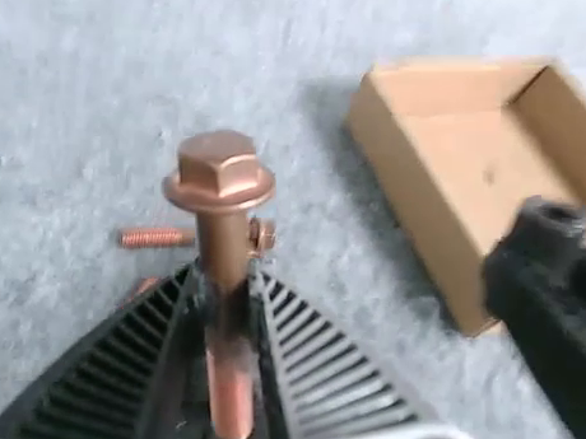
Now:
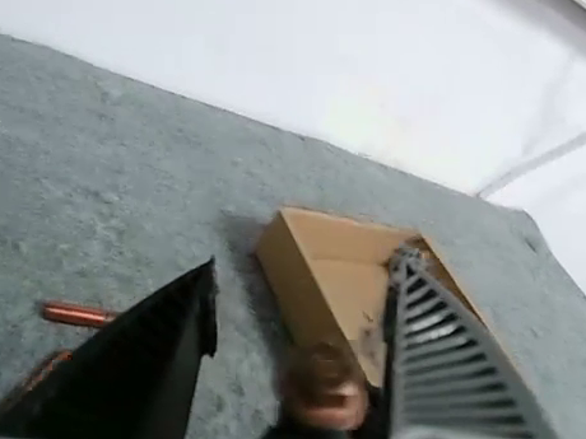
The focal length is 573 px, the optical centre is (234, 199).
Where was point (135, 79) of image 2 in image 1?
out of view
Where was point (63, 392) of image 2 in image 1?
on the gripper
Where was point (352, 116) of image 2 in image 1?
out of view
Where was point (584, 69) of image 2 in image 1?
out of view
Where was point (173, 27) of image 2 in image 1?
out of view
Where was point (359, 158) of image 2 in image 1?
out of view
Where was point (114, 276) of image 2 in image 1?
hidden
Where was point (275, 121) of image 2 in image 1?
out of view
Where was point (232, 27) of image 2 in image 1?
out of view
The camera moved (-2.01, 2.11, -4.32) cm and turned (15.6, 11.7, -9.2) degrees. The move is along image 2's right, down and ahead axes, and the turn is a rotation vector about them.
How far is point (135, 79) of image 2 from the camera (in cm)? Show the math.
In image 1: out of view, so can't triangulate
Depth ~ 49.0 cm
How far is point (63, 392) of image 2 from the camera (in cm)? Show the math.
In image 1: it moves with the camera, so can't triangulate
Depth ~ 9.2 cm
